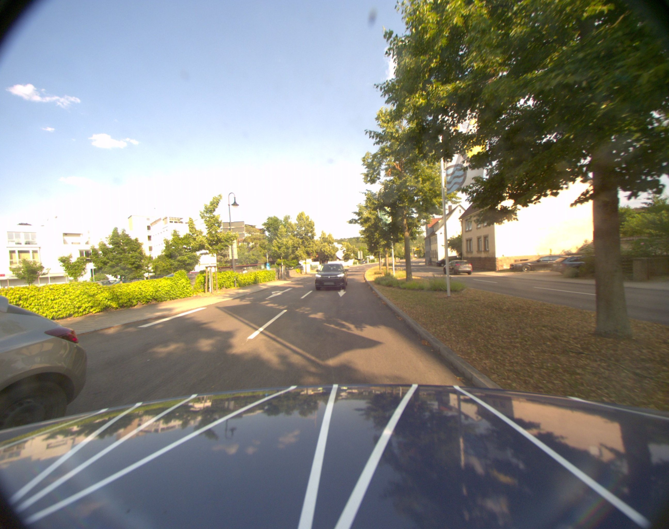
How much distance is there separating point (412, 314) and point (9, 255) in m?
70.0

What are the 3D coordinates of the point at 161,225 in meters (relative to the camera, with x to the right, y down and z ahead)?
(-53.70, -12.92, 72.22)

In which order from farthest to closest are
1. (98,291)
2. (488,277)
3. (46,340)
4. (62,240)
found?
(62,240) → (488,277) → (98,291) → (46,340)

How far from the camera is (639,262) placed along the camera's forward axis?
12.2 metres

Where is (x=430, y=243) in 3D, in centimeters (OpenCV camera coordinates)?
(2326, -578, 5786)

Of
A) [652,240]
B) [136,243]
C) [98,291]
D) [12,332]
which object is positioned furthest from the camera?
[136,243]

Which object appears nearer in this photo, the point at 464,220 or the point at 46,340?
the point at 46,340

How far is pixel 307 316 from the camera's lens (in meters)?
7.65

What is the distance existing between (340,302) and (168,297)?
7985 millimetres

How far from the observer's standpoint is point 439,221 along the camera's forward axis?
161 ft

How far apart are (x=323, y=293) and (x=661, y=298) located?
44.8 ft

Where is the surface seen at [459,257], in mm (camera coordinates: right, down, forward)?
(19897, -1475, 37690)

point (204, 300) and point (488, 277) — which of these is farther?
point (488, 277)

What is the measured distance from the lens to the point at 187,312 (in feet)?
29.4

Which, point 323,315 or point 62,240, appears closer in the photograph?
point 323,315

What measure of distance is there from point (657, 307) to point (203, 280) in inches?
752

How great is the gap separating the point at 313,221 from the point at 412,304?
28957mm

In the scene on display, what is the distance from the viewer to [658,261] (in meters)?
12.4

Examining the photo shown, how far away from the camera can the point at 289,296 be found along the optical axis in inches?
509

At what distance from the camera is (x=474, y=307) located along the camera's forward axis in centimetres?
734

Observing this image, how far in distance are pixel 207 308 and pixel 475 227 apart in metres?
10.2

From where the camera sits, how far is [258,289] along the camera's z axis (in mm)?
16370

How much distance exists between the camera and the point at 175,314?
28.9 feet
